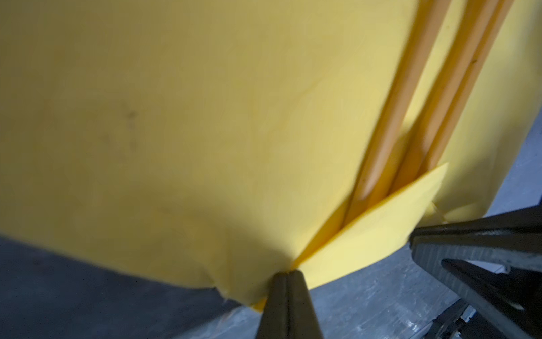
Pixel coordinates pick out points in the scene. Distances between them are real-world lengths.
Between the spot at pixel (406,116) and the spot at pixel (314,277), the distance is 7.9 cm.
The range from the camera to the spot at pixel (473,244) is 11.6 cm.
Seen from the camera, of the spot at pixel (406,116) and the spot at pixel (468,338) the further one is the spot at pixel (468,338).
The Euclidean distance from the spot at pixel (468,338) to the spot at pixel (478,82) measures 40.9 cm.
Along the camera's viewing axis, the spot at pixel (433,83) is 9.3 cm out.
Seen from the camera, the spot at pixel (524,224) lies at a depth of 11.5 cm.
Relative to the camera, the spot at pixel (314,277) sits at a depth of 10.6 cm.
